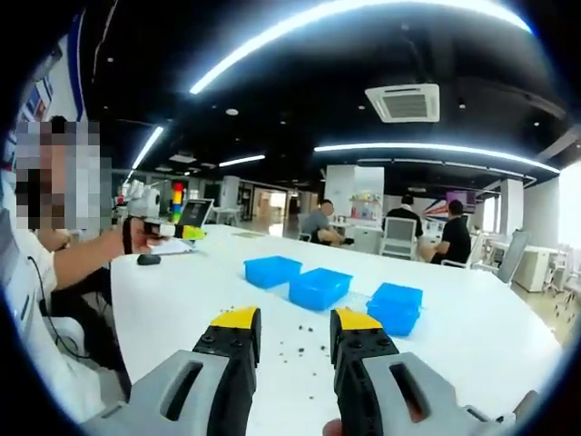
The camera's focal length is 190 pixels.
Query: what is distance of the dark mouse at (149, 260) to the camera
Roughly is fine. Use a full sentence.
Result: The depth at the dark mouse at (149, 260) is 541 mm.
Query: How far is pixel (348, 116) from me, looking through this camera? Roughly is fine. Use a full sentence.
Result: The distance between the lens and pixel (348, 116) is 2813 mm.
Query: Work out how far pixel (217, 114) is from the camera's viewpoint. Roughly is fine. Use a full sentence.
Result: Measured from the camera, pixel (217, 114) is 3027 mm away.
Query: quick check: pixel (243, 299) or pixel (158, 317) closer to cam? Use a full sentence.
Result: For pixel (243, 299) versus pixel (158, 317), closer to the camera is pixel (158, 317).
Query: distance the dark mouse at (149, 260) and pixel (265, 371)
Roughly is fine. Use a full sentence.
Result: Measured in 3D, the distance from the dark mouse at (149, 260) to pixel (265, 371) is 588 mm.
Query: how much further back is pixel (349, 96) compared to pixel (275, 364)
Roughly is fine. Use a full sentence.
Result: From the viewpoint, pixel (349, 96) is farther than pixel (275, 364) by approximately 2014 mm.
